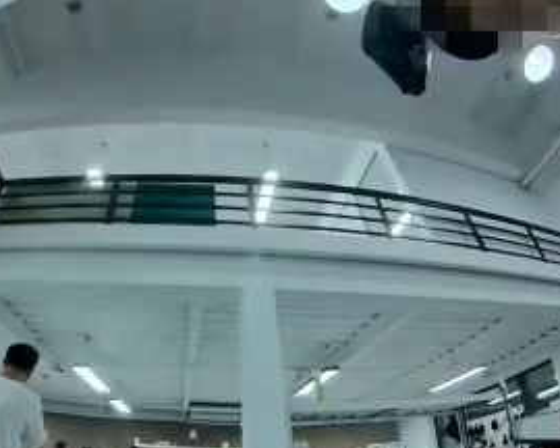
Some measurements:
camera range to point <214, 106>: 13.2 ft
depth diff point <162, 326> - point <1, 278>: 4.5 ft
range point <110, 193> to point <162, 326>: 5.2 ft
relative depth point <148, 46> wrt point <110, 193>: 4.2 ft
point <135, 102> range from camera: 12.4 ft
